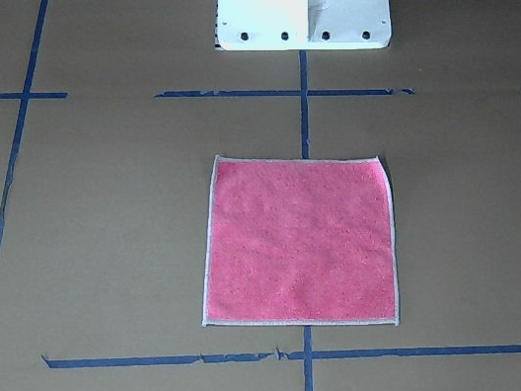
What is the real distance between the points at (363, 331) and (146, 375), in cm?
26.7
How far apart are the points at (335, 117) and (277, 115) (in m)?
0.084
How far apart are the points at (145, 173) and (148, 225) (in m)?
0.082
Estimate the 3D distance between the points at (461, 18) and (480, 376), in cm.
57.7
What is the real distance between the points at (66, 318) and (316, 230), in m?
0.330
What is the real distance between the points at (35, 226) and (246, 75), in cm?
36.5
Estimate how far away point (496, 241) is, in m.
0.913
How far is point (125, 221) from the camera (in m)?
0.898
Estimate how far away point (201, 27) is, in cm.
103.8
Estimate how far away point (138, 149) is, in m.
0.951
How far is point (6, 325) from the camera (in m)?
0.837
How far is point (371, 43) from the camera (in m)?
1.026
